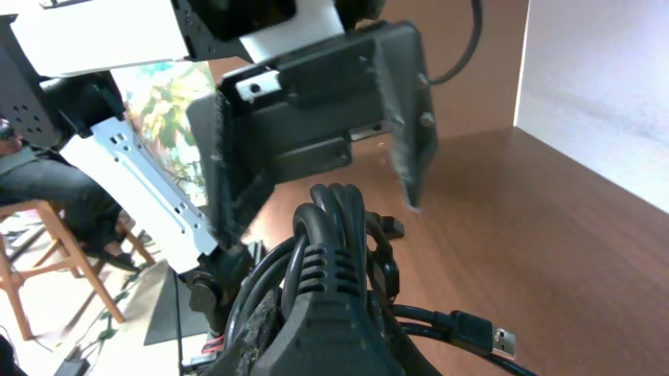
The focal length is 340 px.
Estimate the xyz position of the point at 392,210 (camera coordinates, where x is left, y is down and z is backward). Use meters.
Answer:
(-0.134, 0.053, -0.750)

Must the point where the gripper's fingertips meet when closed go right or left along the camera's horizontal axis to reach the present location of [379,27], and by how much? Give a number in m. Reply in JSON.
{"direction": "right", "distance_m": 0.024}

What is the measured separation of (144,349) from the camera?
1.569m

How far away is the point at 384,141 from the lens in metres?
1.066

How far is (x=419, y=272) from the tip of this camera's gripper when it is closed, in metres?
0.521

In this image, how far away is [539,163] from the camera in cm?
82.8

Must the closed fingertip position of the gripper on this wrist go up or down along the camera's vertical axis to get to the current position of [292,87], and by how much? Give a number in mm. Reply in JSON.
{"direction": "up", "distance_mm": 85}

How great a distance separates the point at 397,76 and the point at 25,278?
7.749ft

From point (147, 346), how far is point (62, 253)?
71.9 cm

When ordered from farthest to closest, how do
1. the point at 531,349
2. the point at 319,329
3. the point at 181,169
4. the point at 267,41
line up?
the point at 181,169 > the point at 531,349 > the point at 267,41 > the point at 319,329

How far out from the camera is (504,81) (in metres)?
0.965

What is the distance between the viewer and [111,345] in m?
1.615

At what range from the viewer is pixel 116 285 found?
6.517 ft

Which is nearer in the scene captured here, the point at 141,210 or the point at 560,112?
the point at 141,210

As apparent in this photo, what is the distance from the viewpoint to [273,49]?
182 millimetres

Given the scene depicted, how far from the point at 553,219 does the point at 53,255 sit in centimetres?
228.1

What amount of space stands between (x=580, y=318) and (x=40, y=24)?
0.700m

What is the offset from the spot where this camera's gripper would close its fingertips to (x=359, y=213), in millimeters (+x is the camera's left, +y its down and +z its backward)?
(-9, -26, -16)

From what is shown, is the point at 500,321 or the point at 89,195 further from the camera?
the point at 89,195

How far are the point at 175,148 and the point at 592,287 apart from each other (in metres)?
2.620

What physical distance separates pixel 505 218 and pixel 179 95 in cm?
231.3

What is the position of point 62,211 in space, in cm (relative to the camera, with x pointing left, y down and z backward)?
(129.0, 12.0, -160.7)

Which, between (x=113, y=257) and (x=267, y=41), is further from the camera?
(x=113, y=257)

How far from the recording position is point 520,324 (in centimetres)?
46.9

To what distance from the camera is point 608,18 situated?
0.662 meters

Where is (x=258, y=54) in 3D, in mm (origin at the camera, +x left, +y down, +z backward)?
(40, -72, -185)

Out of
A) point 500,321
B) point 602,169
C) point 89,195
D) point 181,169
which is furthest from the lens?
point 181,169
